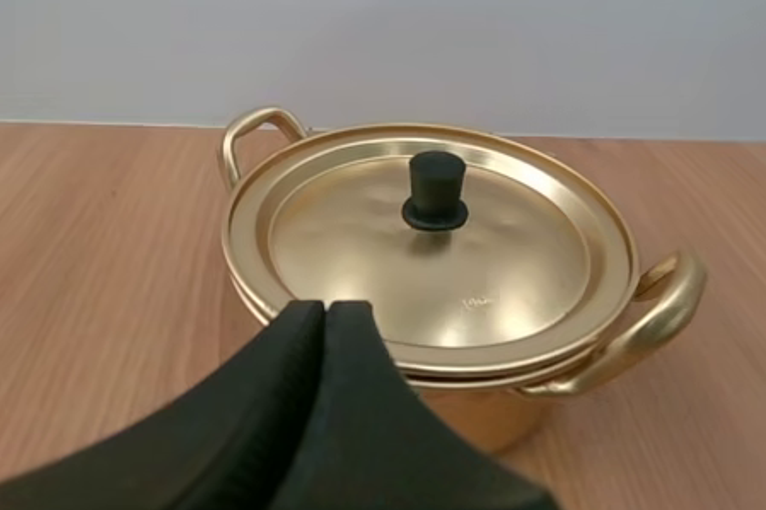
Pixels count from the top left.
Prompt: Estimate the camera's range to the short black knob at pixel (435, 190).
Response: Approximately 0.26 m

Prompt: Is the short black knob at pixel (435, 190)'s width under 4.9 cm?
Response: Yes

